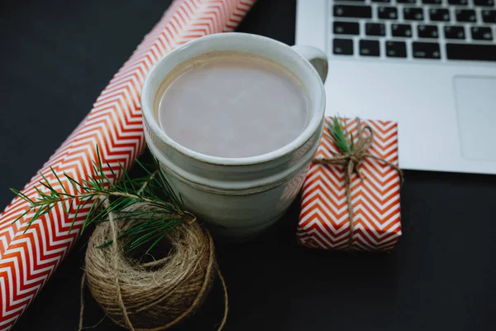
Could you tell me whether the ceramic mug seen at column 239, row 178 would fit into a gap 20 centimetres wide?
yes
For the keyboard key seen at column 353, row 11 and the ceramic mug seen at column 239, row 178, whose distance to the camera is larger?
the keyboard key
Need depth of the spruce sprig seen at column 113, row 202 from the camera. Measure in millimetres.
539 millimetres
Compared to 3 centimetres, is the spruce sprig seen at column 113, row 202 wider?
yes
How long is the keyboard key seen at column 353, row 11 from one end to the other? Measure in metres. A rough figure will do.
0.03 metres
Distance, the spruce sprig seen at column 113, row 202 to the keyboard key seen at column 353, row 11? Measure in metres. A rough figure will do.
0.25 metres
